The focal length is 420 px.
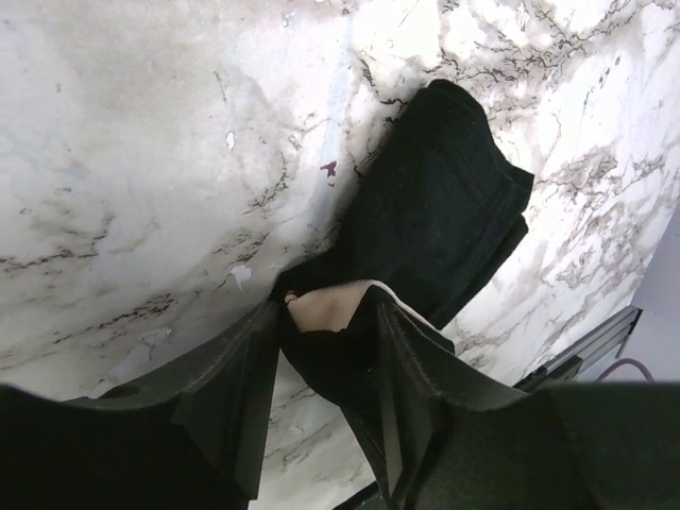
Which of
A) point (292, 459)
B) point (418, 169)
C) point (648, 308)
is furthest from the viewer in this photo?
point (648, 308)

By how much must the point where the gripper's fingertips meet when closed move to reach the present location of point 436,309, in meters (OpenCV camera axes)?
(0.049, 0.004, 0.041)

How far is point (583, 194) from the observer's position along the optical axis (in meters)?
0.31

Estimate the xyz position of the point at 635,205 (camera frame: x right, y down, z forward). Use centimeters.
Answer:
(29.2, -5.5, 41.2)

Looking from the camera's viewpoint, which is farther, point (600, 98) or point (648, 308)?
point (648, 308)

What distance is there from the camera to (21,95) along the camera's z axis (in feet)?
0.28

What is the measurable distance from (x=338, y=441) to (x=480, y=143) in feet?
0.54

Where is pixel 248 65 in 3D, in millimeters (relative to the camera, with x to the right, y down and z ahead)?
(-26, -52, 112)

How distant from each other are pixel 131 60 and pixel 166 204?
0.04 meters

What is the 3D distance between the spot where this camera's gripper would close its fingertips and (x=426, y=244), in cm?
4.8

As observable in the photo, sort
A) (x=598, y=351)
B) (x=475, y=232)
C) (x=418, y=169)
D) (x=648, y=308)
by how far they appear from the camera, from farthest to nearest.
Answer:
(x=648, y=308)
(x=598, y=351)
(x=475, y=232)
(x=418, y=169)

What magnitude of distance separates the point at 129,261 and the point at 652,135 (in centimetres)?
42.2

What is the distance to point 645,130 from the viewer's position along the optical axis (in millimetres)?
340

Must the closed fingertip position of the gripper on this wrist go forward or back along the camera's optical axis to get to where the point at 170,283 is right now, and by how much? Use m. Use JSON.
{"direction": "back", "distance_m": 0.026}

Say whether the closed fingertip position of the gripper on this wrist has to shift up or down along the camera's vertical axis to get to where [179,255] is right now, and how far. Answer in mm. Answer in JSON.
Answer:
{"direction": "up", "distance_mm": 20}

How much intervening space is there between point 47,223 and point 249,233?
54 mm

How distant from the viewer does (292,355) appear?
148 millimetres

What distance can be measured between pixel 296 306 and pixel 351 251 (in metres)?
0.03

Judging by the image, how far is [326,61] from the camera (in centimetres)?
12.6

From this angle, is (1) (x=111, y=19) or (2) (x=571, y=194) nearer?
(1) (x=111, y=19)

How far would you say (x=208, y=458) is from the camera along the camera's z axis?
2.76 inches

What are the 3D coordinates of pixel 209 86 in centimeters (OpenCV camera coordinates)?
(-3.5, -4.5, 10.7)

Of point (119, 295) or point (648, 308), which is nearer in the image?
point (119, 295)

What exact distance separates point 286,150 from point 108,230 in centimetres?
5.5

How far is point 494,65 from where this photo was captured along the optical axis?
0.18 metres

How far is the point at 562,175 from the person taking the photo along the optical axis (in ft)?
0.88

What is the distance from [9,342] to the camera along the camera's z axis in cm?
10.1
